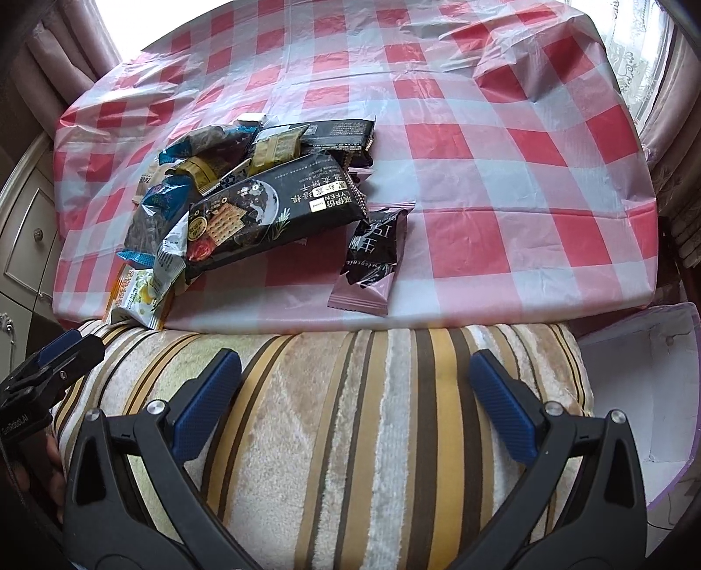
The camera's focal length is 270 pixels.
| the pink-edged dark packet at pixel (373, 263) physical width | 1.3 in |
| the black cracker pack at pixel (272, 211) distance from the pink-edged dark packet at pixel (373, 263) | 2.8 in |
| depth of the pink-edged dark packet at pixel (373, 263) | 6.3 in |
